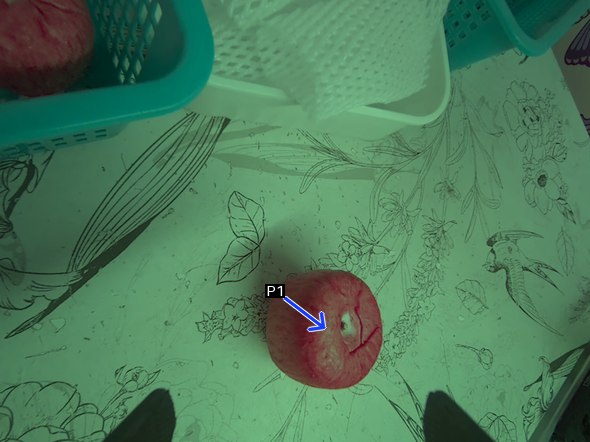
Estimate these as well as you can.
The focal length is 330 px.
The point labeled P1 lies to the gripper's right.
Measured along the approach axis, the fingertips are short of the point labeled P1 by 3.1 inches.
